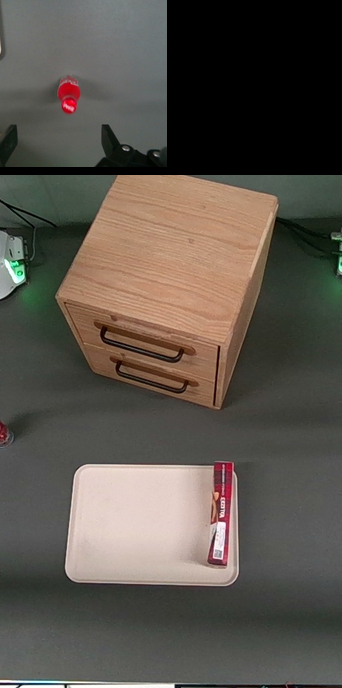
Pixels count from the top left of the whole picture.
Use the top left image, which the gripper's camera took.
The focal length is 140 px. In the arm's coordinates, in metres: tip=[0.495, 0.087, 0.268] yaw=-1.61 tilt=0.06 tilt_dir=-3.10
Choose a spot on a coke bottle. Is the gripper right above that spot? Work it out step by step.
Coke bottle: at (68, 94)
Spot straight below the gripper: (61, 90)
Offset right in the picture ≈ 0.013 m
Offset up in the picture ≈ 0.000 m
Picture right, in the arm's axes = (cos(yaw), sin(yaw)) = (cos(-1.61), sin(-1.61)) = (-0.039, -0.999)
Picture up, in the arm's axes = (-sin(yaw), cos(yaw)) = (0.999, -0.039)
Move = offset right · picture right + offset up · picture up = 0.013 · (-0.039, -0.999) + 0.000 · (0.999, -0.039) = (-0.001, -0.013) m
Goal = tip + move = (0.495, 0.087) + (-0.001, -0.013) = (0.494, 0.074) m
Length of the move = √((-0.001)² + (-0.013)²) = 0.013 m
Lined up (within 0.02 m)? 0.013 < 0.02, so yes
